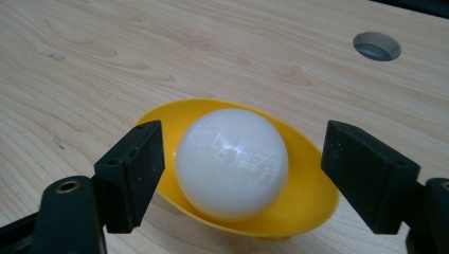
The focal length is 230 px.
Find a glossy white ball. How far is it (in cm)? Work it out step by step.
Position in the image: (233, 157)
Opposite edges: (192, 203), (271, 124)
Apparent span = √((271 - 192)² + (203 - 124)²) = 112 px
Actual span ≈ 6.4 cm
Distance = focal length × actual span / apparent span = 230 × 6.4 / 112 = 13.1 cm
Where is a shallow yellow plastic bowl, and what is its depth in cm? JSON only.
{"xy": [301, 209], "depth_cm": 13.5}
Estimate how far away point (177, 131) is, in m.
0.163
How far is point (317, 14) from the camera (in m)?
0.292
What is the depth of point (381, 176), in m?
0.069
